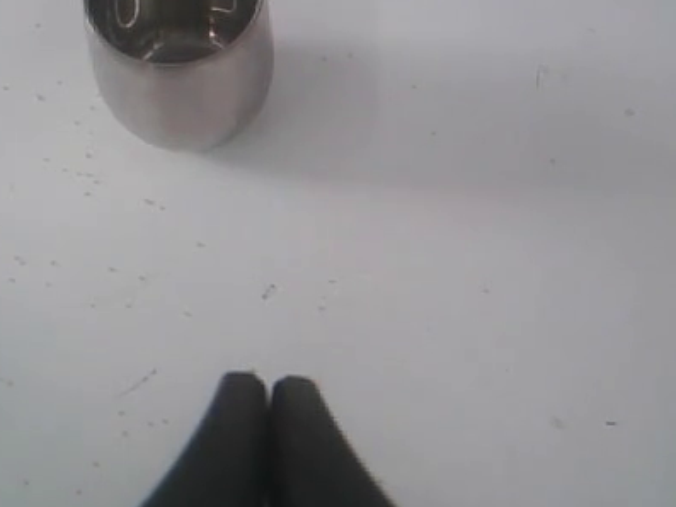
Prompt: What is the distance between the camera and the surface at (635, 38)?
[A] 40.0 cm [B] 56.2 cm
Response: A

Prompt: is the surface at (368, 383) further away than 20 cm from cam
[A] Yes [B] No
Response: A

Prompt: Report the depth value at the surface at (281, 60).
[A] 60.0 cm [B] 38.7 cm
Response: B

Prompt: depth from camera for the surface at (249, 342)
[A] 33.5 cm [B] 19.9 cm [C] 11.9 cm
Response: A

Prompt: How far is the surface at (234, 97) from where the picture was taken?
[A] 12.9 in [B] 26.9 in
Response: A

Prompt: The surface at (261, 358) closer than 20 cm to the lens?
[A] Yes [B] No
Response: B

